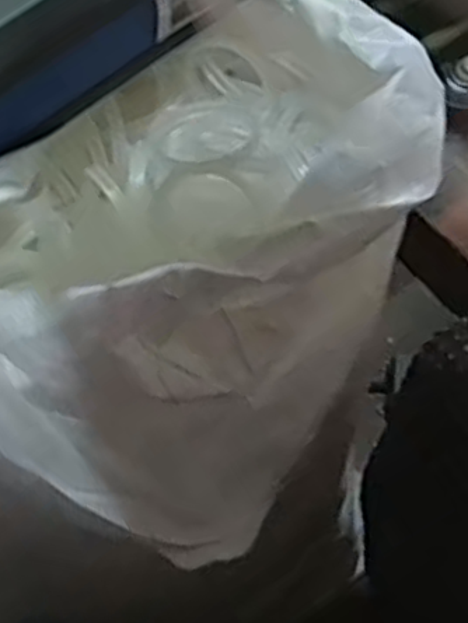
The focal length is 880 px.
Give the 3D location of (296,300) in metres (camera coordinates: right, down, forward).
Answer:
(0.033, -0.007, 0.475)

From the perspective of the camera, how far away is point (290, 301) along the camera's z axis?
1.552ft

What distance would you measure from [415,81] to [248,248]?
0.438ft

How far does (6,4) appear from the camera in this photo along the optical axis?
413 millimetres

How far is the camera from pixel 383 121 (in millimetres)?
481

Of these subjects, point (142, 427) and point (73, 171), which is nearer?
point (142, 427)

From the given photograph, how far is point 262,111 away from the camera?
518 millimetres

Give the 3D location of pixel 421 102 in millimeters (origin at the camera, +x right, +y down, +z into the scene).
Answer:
(103, -115, 485)

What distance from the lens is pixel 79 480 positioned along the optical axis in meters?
0.455

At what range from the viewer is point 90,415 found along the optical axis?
17.14 inches

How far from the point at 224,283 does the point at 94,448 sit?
106 mm

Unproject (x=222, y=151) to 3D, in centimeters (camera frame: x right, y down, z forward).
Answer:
(-0.7, -9.4, 50.9)

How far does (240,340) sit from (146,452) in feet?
0.244

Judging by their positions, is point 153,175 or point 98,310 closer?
point 98,310

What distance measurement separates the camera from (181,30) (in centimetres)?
48.4

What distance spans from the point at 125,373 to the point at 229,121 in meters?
0.174

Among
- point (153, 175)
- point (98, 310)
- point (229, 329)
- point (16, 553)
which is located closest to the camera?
point (98, 310)

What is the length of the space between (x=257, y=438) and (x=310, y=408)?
3.6 centimetres

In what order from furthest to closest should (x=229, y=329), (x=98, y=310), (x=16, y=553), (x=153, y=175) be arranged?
(x=16, y=553) → (x=153, y=175) → (x=229, y=329) → (x=98, y=310)

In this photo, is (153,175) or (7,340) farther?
(153,175)

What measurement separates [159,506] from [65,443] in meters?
0.066

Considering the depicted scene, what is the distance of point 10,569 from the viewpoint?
1.806 feet

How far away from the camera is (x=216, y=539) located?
1.596 feet
